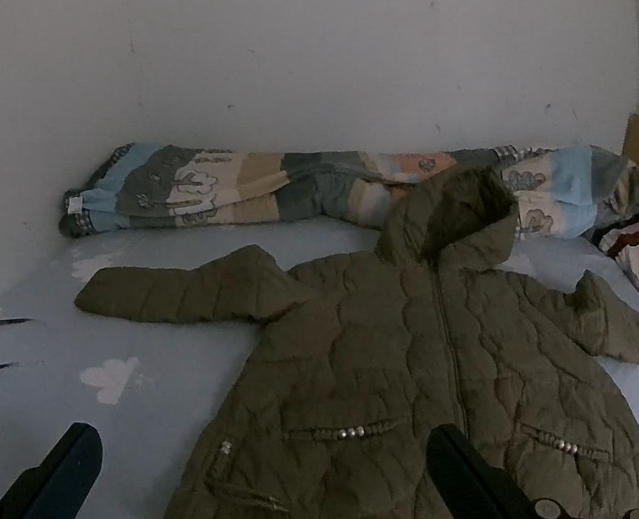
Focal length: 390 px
In this photo, of the olive quilted hooded jacket at (424, 396) and the rolled patterned quilt at (267, 191), the one closer to the camera is the olive quilted hooded jacket.
The depth of the light blue bed at (143, 347) is 537 mm.
Point (313, 341) appears at a camera distance of 497 mm.
